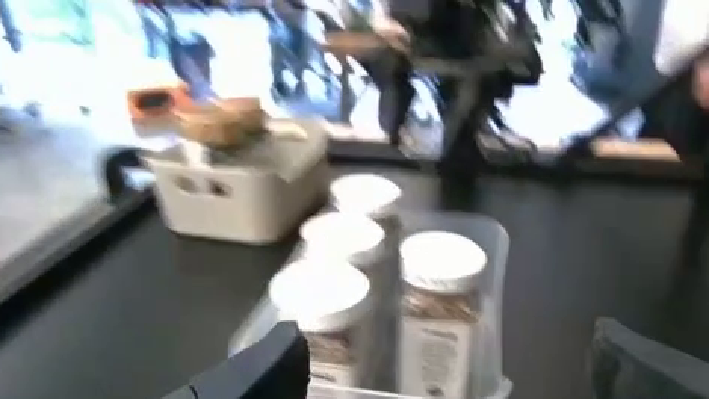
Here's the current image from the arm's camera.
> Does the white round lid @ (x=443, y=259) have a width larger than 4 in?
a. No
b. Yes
a.
